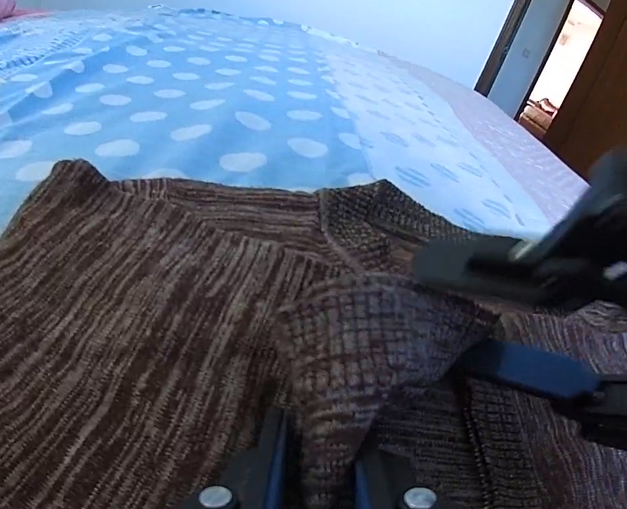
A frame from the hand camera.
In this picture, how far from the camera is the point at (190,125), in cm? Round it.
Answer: around 29 centimeters
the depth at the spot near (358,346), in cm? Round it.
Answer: around 10 centimeters
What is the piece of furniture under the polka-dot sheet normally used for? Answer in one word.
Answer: Sleeping
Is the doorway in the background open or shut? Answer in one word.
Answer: Open
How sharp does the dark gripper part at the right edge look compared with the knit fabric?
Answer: The dark gripper part at the right looks blurrier than the knit fabric.
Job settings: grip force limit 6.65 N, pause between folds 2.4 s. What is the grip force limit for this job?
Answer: 6.65 N
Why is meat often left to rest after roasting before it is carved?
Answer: Resting helps the meat hold on to its juices, so less runs out when it is cut.
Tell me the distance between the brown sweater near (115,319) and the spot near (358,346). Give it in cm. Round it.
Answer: around 9 centimeters
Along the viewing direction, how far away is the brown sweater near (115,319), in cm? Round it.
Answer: around 13 centimeters
